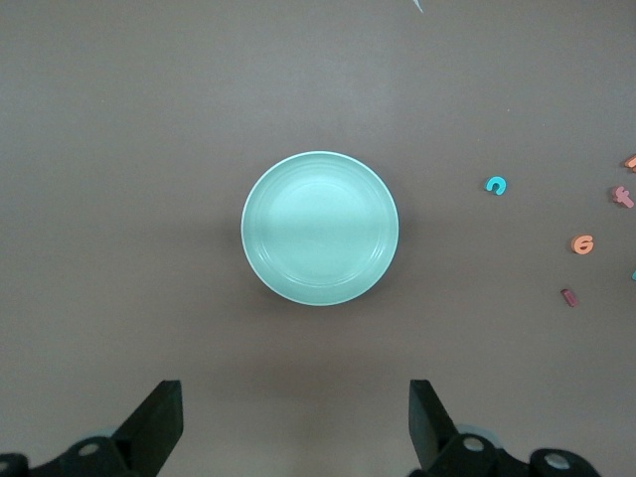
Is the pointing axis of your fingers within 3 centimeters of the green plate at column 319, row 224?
no
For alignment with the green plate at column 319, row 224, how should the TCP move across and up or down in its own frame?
right: 0.01 meters and up: 0.06 meters
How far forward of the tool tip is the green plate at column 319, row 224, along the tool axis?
0.34 meters
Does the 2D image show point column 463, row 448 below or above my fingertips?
below
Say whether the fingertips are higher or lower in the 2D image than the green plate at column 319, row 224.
lower
